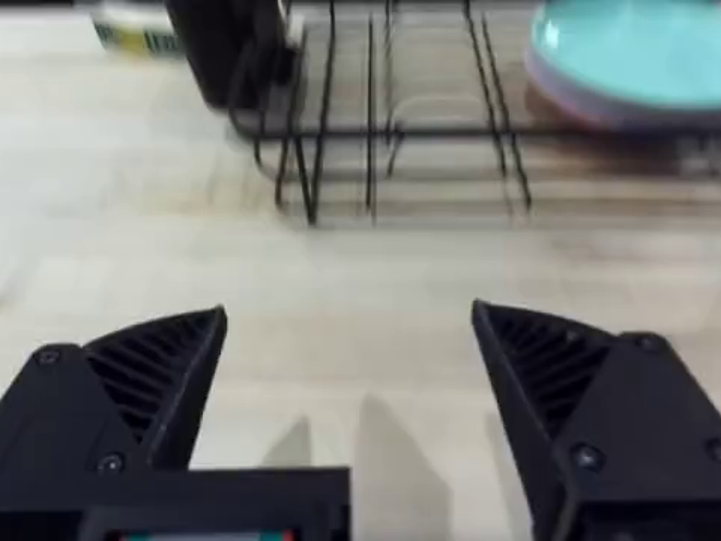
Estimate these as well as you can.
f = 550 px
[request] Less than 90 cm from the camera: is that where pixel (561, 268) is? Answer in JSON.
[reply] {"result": true}
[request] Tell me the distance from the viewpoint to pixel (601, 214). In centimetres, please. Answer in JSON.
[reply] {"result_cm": 39.4}
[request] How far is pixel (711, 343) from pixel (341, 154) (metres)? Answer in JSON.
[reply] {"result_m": 0.281}
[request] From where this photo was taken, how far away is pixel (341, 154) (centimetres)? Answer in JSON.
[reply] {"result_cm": 43.9}
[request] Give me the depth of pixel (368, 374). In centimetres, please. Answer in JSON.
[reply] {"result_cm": 31.7}
